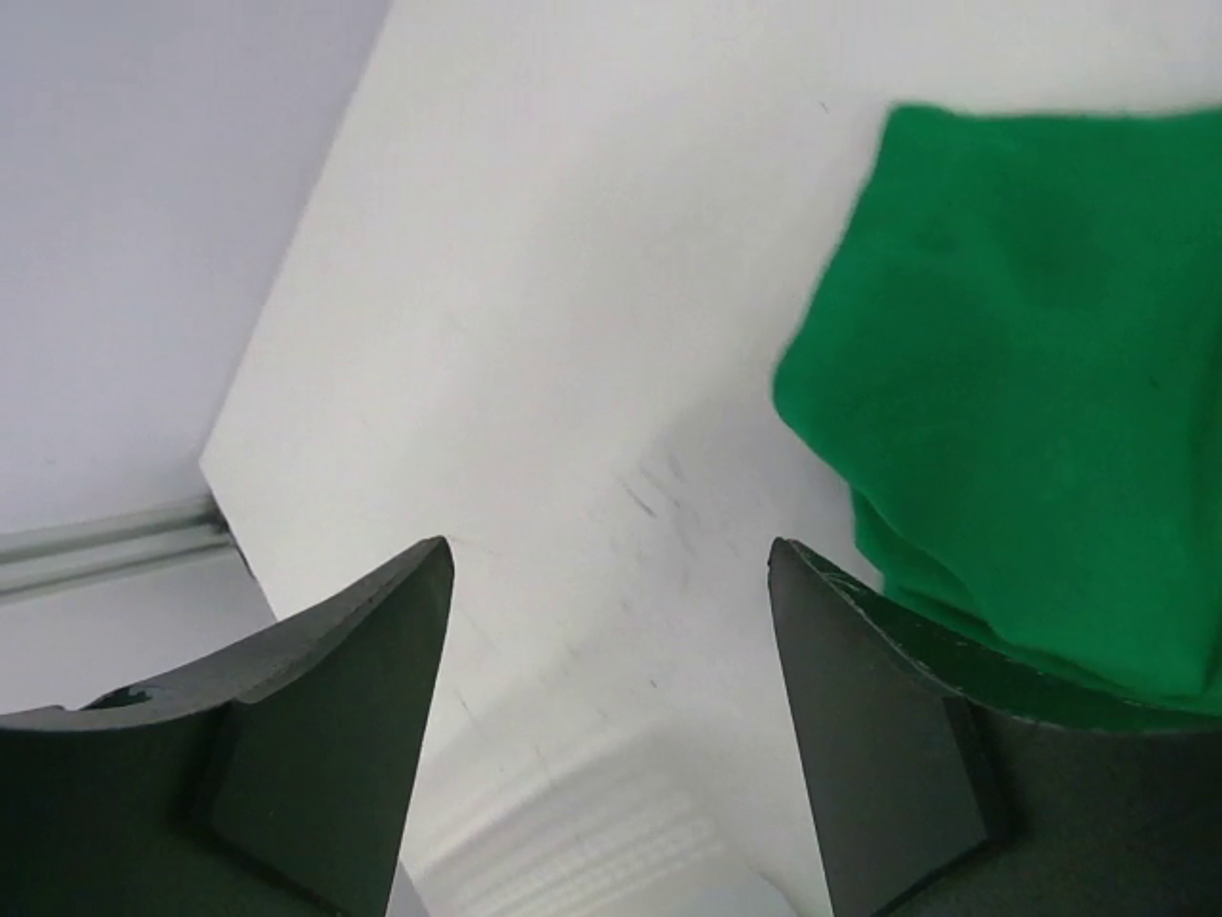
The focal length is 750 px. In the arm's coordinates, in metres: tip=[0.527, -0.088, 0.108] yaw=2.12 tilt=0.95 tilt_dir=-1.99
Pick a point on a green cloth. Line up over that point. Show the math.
Green cloth: at (1003, 362)
Going straight down, the gripper lands at: (810, 490)
Offset right in the picture ~ 0.055 m
Offset up in the picture ~ 0.038 m
Picture right, in the arm's axes = (cos(yaw), sin(yaw)) = (cos(2.12), sin(2.12)) = (-0.522, 0.853)
Picture up, in the arm's axes = (-sin(yaw), cos(yaw)) = (-0.853, -0.522)
Move = offset right * picture right + offset up * picture up = 0.055 * (-0.522, 0.853) + 0.038 * (-0.853, -0.522) = (-0.061, 0.027) m
New position = tip + move = (0.527, -0.088) + (-0.061, 0.027) = (0.466, -0.061) m
Distance to move = sqrt((-0.061)**2 + 0.027**2) = 0.067 m
Lined up before moving (within 0.02 m)? 0.067 >= 0.02, so no
